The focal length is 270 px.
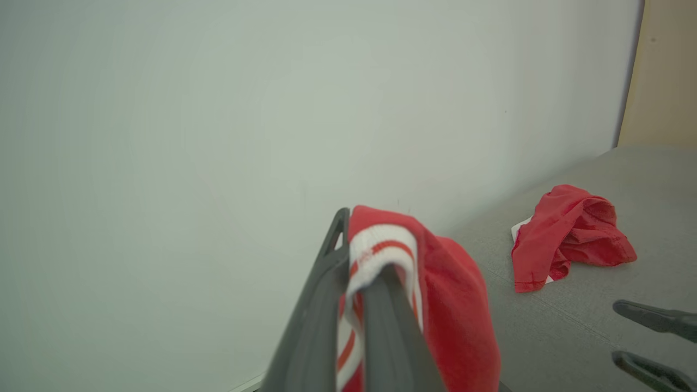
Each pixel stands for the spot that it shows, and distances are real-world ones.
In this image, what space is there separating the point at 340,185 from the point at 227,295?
1.055 ft

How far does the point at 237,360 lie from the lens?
22.56 inches

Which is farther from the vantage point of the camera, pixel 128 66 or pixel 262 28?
pixel 262 28

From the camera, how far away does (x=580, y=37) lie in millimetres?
820

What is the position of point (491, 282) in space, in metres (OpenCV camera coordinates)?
(0.269, 0.145, 0.494)

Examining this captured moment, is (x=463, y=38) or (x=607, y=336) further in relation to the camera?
(x=463, y=38)

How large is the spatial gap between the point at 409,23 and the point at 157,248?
648mm

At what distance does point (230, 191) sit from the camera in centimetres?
47.2

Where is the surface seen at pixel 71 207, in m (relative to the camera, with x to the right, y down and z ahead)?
(-0.413, 0.002, 0.367)

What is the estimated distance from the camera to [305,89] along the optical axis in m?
0.48

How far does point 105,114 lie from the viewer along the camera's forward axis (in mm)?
358

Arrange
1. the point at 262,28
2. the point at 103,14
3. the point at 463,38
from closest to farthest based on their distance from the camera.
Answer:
the point at 103,14
the point at 262,28
the point at 463,38

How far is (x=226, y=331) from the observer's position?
54.3 cm

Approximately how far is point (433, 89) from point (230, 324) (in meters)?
0.69

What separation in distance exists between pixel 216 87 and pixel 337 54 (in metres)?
0.23

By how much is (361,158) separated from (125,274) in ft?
1.59

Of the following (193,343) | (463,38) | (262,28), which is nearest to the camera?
(262,28)

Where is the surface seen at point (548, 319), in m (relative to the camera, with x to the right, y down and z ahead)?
(0.320, 0.183, 0.414)

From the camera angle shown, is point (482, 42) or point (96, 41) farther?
point (482, 42)

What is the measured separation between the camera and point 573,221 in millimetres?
418

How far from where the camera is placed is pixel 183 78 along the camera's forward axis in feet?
1.28

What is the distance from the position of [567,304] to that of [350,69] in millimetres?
557

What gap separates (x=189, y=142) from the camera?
16.55 inches
